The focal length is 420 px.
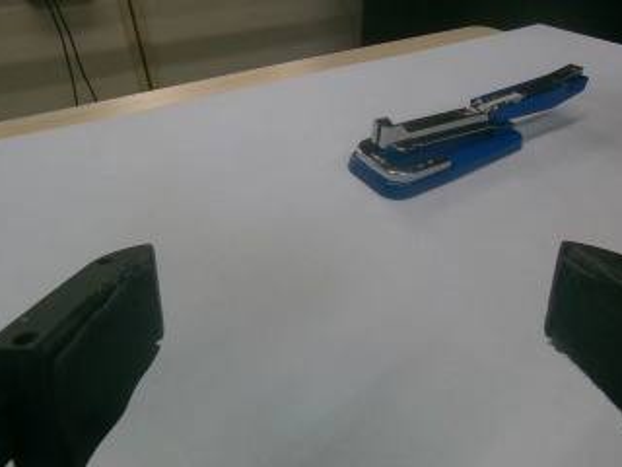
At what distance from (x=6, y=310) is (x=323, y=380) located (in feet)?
0.514

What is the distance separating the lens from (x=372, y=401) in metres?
0.168

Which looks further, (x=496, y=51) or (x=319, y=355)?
(x=496, y=51)

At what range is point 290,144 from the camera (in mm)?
328

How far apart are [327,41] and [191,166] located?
1.620 meters

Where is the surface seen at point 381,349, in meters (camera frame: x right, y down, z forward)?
(0.031, 0.051, 0.187)

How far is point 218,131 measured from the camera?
1.129 ft

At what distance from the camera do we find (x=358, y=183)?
0.935 feet

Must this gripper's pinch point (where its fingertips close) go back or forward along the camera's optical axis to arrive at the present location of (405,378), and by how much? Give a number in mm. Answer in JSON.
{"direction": "forward", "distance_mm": 62}

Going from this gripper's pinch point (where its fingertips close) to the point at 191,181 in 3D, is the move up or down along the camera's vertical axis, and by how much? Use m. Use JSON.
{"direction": "up", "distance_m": 0.043}

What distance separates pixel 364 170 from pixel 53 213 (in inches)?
7.86

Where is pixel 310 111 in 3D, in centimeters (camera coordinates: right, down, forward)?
(-0.1, -10.7, 37.3)

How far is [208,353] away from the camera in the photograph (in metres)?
0.185

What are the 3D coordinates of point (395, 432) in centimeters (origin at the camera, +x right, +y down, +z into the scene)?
(3.2, 7.5, 15.8)

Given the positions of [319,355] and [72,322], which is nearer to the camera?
[72,322]

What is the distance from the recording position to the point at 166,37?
1358mm

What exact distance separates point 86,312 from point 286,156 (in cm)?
25.7

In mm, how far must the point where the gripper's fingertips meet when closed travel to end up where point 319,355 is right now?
85

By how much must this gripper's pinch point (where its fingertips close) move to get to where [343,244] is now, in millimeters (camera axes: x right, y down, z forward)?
(8, -1, 126)

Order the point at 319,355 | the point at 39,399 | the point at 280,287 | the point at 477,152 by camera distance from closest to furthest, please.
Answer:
1. the point at 39,399
2. the point at 319,355
3. the point at 280,287
4. the point at 477,152

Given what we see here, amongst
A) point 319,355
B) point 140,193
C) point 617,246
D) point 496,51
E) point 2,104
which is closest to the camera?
point 319,355

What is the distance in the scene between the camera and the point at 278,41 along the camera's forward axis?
160.5cm

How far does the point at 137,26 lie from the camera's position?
1288 mm

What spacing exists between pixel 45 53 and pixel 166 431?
1.345m

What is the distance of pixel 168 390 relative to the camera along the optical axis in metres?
0.172

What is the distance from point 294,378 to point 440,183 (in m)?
0.170

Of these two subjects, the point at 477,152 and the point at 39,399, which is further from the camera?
the point at 477,152
